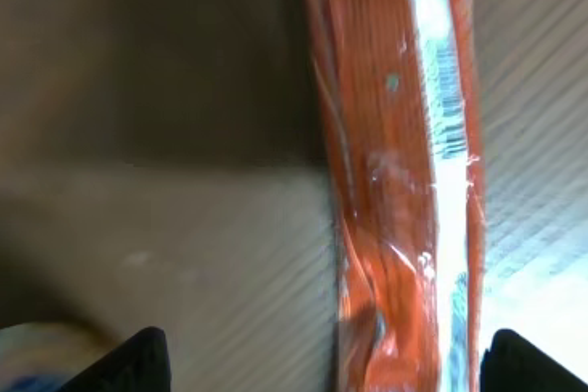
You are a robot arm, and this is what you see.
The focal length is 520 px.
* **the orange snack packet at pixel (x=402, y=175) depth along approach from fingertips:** 1.7 in
